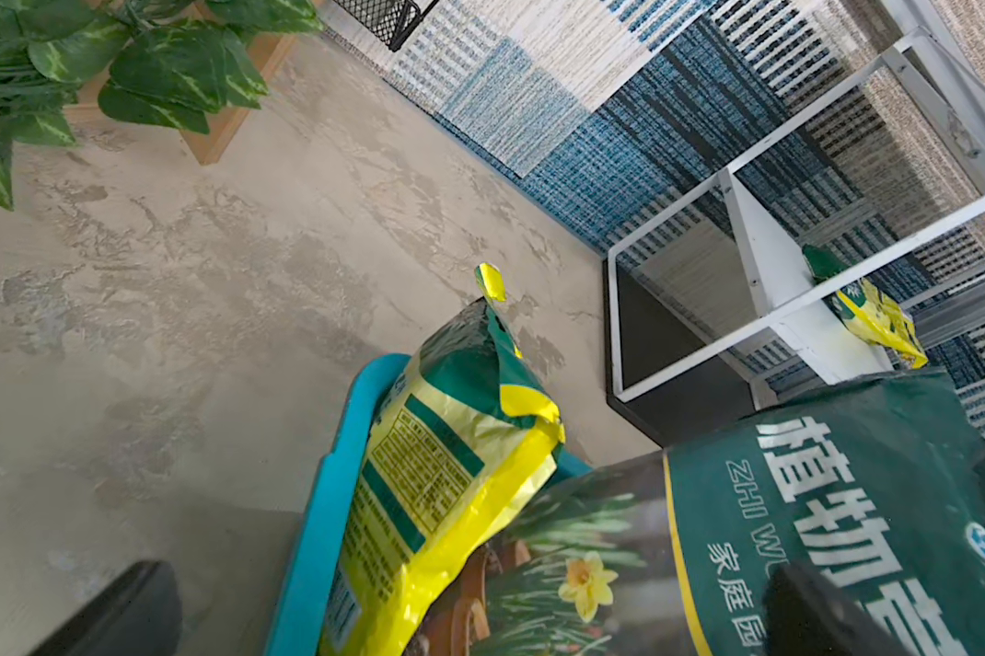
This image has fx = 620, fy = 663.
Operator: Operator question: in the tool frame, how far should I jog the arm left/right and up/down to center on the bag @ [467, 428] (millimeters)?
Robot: left 5 / down 74
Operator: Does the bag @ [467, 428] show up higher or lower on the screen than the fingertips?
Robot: higher
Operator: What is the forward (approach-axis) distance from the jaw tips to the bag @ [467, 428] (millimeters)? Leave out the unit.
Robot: 115
